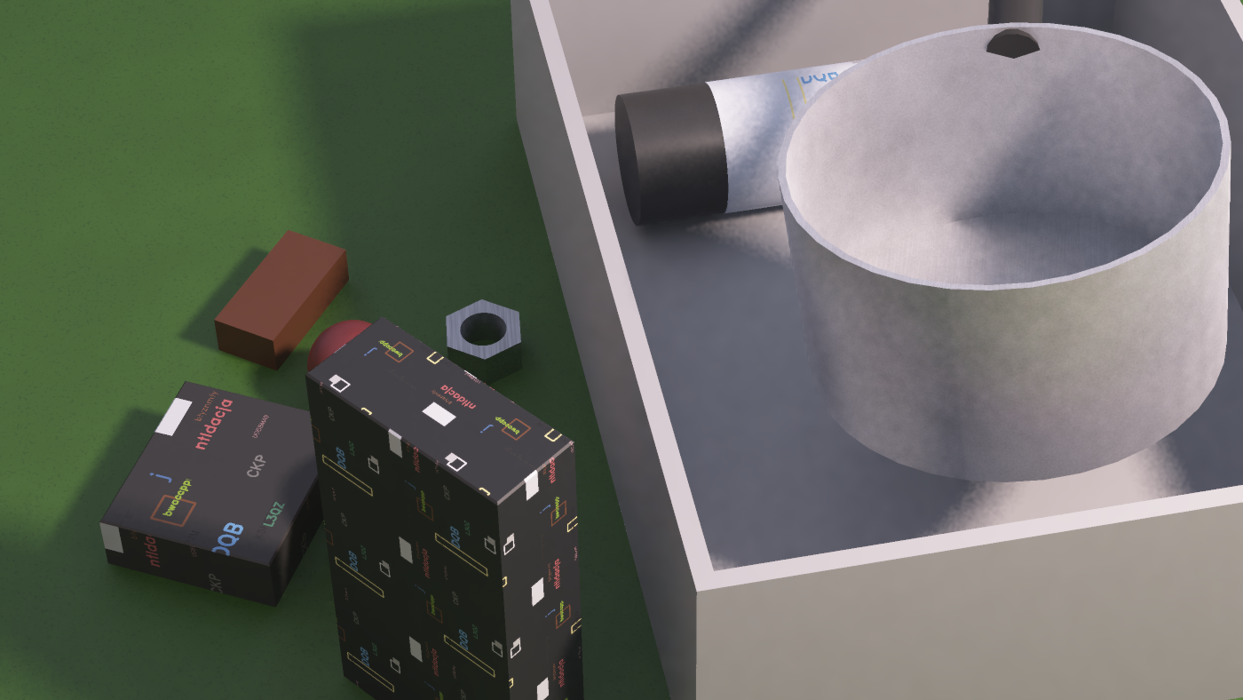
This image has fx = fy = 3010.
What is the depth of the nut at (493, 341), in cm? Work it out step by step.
Actual size ≈ 3.2 cm
Opposite edges: (448, 344), (520, 340)
Size in pixels = √((520 − 448)² + (344 − 340)²) = 72 px
Depth = focal length × actual size ÷ size in pixels = 3010 × 3.2 ÷ 72 = 133.8 cm
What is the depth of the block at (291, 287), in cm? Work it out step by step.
Actual size ≈ 6.7 cm
Opposite edges: (237, 356), (326, 243)
Size in pixels = √((326 − 237)² + (356 − 243)²) = 144 px
Depth = focal length × actual size ÷ size in pixels = 3010 × 6.7 ÷ 144 = 140.0 cm
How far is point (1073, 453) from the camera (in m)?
1.124
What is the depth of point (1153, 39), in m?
1.396
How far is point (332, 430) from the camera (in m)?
1.084
